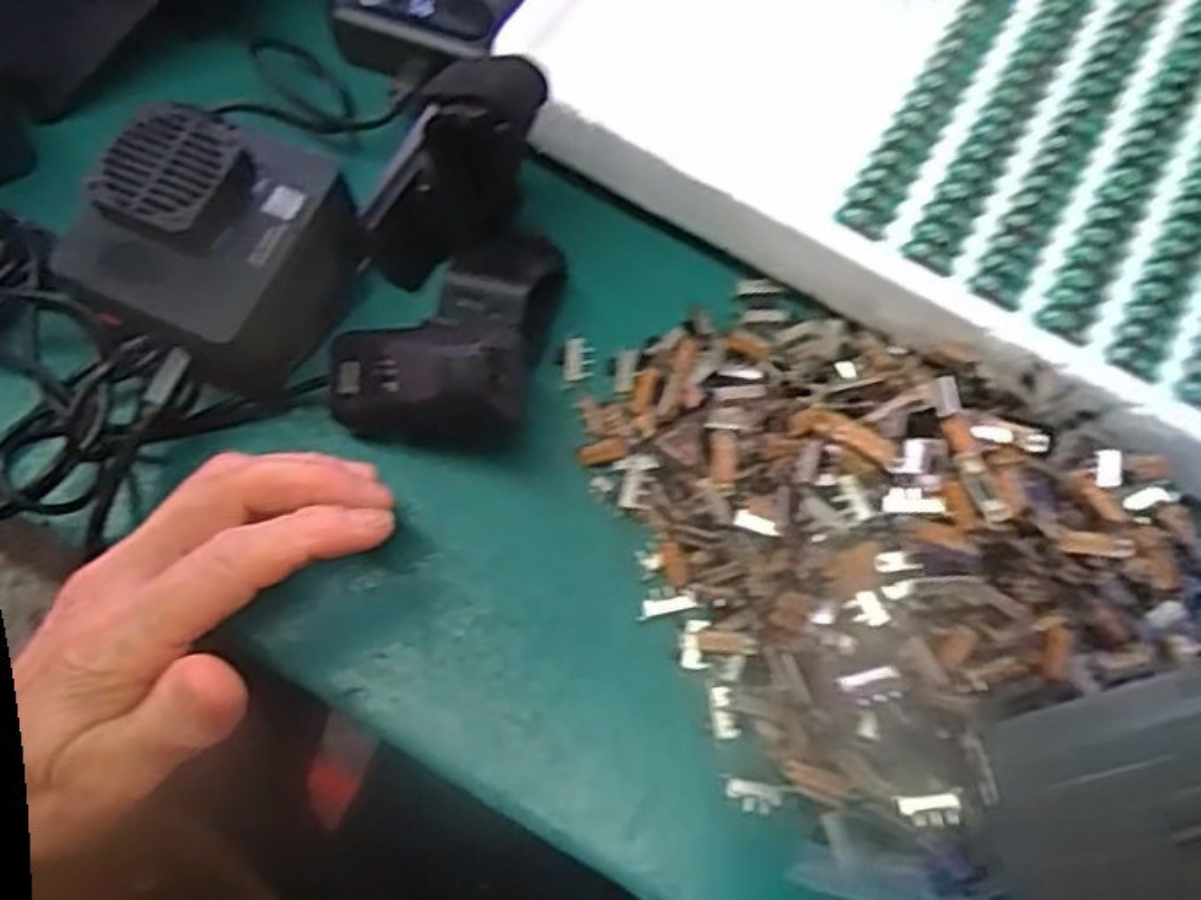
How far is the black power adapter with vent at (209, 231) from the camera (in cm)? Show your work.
Edge pixels: (100, 156), (340, 319)
Actual span ~ 9.9 cm
Span in pixels = sqrt((340 - 100)**2 + (319 - 156)**2) = 290 px
Focal length ~ 1060 px
Depth = focal length * actual span / span in pixels = 1060 * 9.9 / 290 = 36.2 cm
